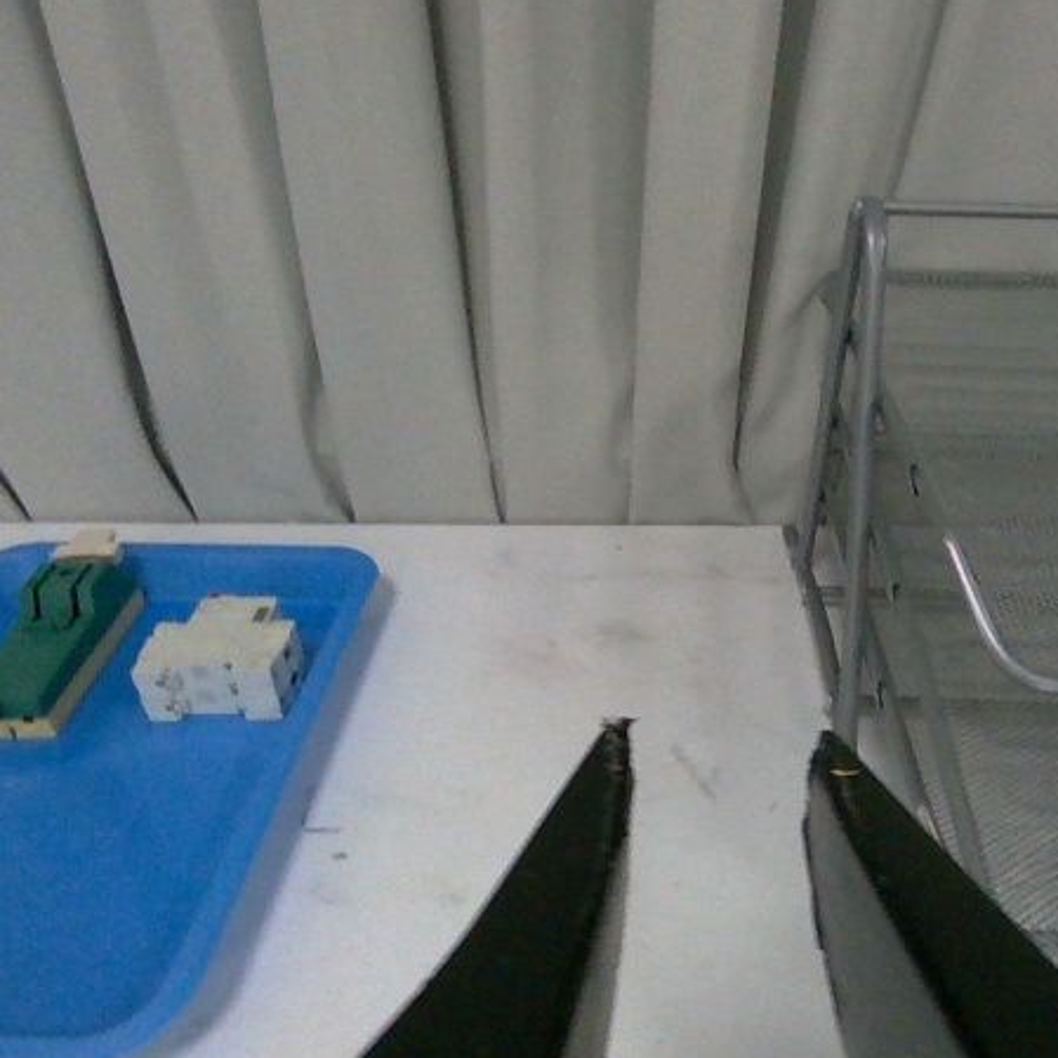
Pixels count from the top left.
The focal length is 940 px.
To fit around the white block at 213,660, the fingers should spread 8.4cm.
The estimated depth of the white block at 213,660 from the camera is 49.4cm.
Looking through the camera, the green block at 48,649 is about 51.3cm away.
